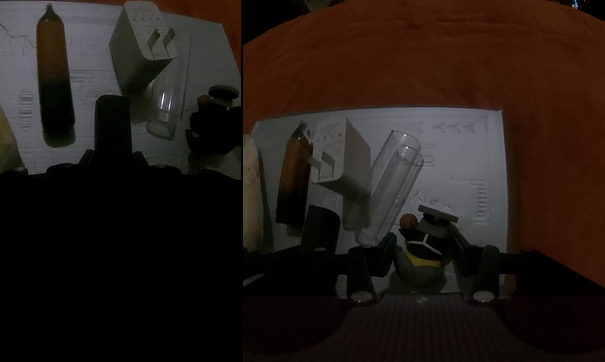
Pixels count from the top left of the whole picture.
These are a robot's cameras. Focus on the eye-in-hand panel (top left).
If you measured straight from the orange-and-black pen-like tube at (53, 75) to the white plug charger at (140, 48) with a ruler, what would you get? Tell me briefly.
I'd say 2.7 inches.
Tell me which of the orange-and-black pen-like tube at (53, 75) and the white sheet at (211, 54) sits nearer to the lens. Tell me briefly.
That's the orange-and-black pen-like tube.
What's the actual width across the orange-and-black pen-like tube at (53, 75)? Tell me briefly.
I'd put it at 1.0 inches.
